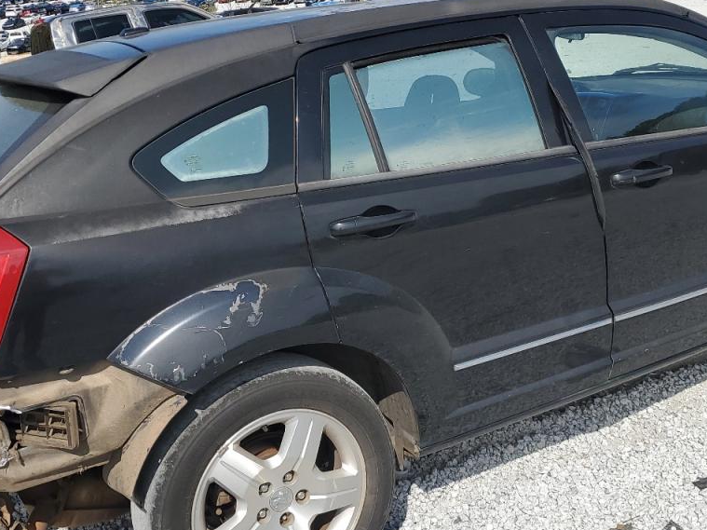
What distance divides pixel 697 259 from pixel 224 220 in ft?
6.28

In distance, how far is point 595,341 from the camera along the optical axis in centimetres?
322

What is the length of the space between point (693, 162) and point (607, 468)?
1222 millimetres

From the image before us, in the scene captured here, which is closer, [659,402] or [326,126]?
[326,126]

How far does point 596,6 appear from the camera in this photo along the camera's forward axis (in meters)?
3.34

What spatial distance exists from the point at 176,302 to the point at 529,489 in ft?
5.30

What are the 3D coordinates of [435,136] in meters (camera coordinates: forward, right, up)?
(2.95, 0.27, 0.43)

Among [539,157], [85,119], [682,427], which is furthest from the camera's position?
[682,427]

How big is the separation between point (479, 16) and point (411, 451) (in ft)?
4.97

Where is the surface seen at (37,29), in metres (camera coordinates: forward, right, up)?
(13.87, -4.83, 3.62)

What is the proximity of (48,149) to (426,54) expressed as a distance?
4.16 feet

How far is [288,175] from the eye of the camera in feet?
8.80

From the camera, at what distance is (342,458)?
2.82m

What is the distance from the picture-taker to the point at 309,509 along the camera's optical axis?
2759 mm

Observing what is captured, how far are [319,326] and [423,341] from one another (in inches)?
15.5

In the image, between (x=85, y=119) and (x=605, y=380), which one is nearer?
(x=85, y=119)

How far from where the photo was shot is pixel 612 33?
11.1ft

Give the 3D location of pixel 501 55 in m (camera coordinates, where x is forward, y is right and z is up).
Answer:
(3.12, 0.53, 0.74)

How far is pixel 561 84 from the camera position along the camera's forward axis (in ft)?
10.4

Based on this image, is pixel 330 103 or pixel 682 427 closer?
pixel 330 103

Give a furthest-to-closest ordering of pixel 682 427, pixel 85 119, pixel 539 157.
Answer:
pixel 682 427 > pixel 539 157 > pixel 85 119

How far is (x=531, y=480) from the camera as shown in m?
3.41

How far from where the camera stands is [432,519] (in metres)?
3.25
